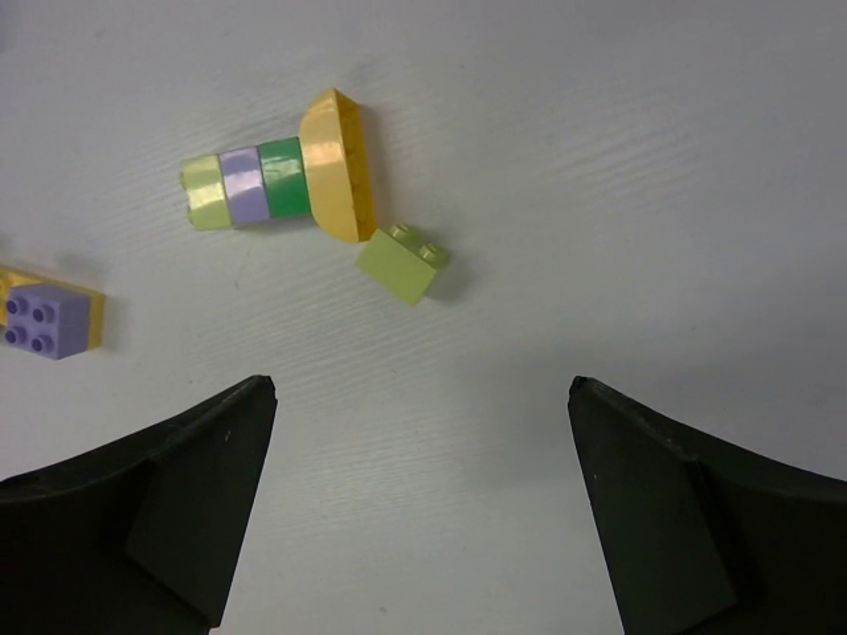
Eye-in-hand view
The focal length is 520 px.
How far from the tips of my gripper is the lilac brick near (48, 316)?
214 mm

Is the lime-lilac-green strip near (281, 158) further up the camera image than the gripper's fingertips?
yes

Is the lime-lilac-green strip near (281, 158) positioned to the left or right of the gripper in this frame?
left

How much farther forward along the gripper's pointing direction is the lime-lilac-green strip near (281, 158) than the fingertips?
110 mm

